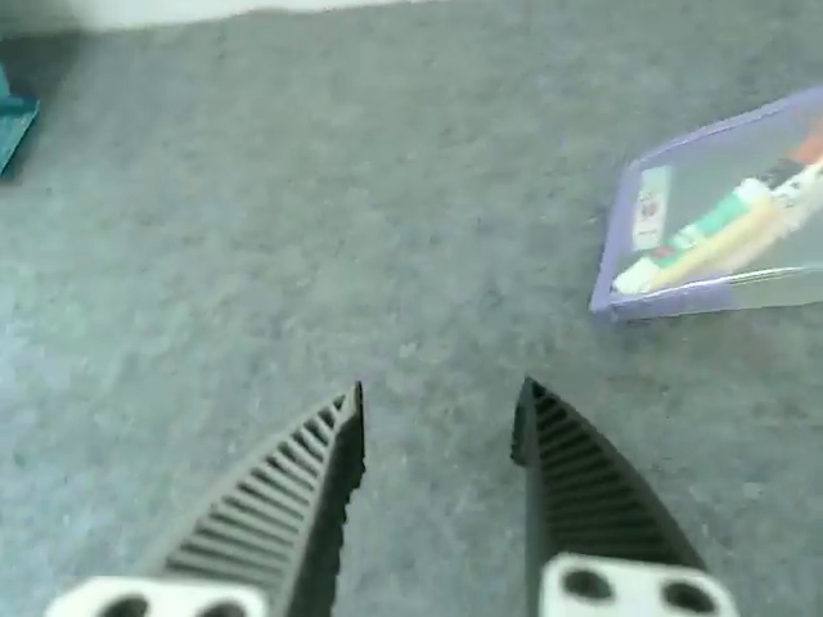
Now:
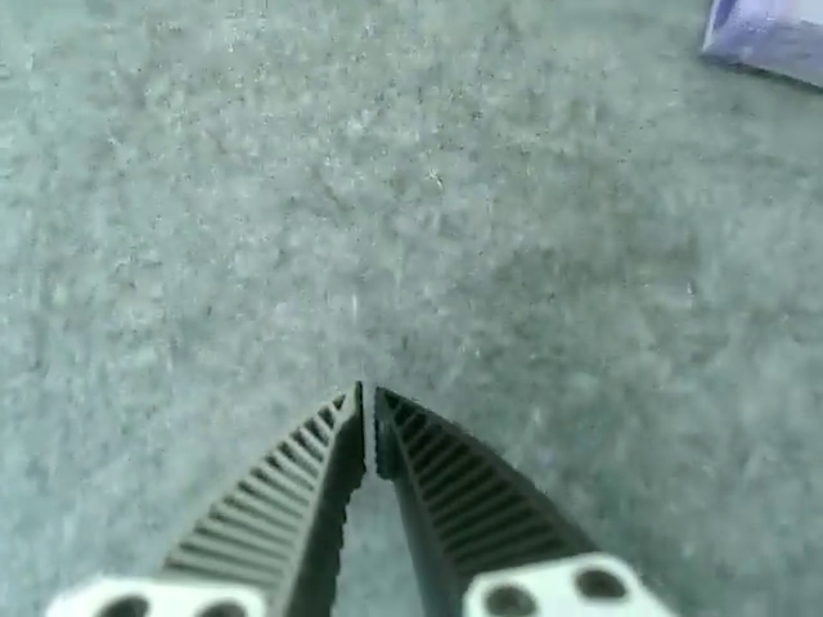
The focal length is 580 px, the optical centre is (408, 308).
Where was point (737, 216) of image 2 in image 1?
[622, 413]
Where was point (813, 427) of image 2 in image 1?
hidden
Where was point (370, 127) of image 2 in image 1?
[411, 355]
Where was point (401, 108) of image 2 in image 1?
[429, 344]
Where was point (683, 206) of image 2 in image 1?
[591, 406]
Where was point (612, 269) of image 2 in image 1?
hidden
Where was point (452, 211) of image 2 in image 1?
[458, 407]
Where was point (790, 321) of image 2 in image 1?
[653, 477]
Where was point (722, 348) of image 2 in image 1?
hidden
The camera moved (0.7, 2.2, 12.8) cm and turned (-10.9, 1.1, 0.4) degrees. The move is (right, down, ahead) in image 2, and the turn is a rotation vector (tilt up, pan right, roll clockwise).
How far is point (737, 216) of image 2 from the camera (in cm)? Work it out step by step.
In image 1: (622, 413)
Lens distortion: small
With the camera's turn undone = (622, 413) rotated by (10.9, -1.1, -0.4) degrees = (607, 300)
Disparity in x = 607 - 737 = -130 px
Pixels from centre = 607 - 408 = 199 px
Depth = (focal length × move right - pixels from centre × move ahead) / disparity = (580 × 0.7 - 199 × 12.8) / (-130) = (406 - 2547.2) / (-130) = -2141.2 / (-130) = 16.5 cm
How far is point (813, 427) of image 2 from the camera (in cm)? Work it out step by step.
In image 1: hidden, so can't triangulate
Estimated depth ≈ 14.9 cm
